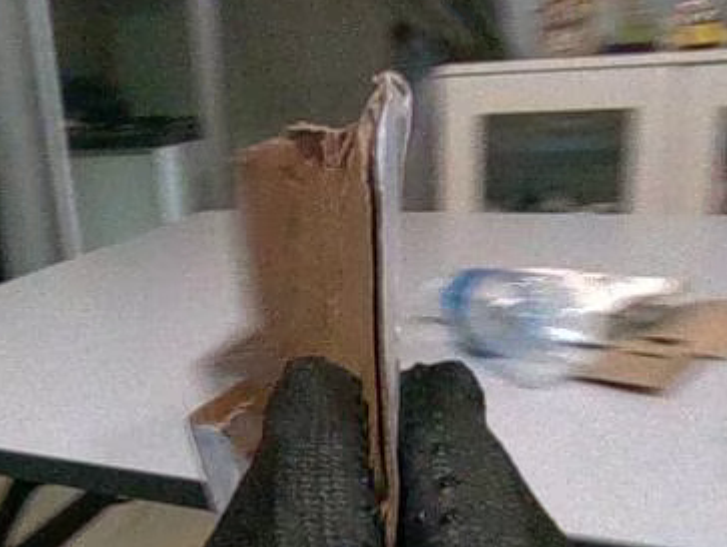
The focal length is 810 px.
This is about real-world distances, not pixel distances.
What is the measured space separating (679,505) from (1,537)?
600 mm

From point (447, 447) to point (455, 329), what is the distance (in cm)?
42.0

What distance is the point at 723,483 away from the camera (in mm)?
338

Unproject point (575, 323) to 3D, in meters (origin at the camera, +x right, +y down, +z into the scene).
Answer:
(0.121, 0.029, 0.476)

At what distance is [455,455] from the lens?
75mm

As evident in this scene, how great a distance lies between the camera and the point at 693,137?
4.081 ft

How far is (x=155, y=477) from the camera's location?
0.364m

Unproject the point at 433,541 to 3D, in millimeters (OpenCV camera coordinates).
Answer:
(6, 22, 65)

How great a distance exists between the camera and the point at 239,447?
0.459 feet

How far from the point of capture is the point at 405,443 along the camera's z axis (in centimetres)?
8.1

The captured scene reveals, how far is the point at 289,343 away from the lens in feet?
0.419

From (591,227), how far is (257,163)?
743mm

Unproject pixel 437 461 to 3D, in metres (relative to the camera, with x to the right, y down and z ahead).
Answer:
(0.007, 0.017, 0.074)

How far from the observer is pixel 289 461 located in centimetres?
7.1

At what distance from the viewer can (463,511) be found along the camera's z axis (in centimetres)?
6.7
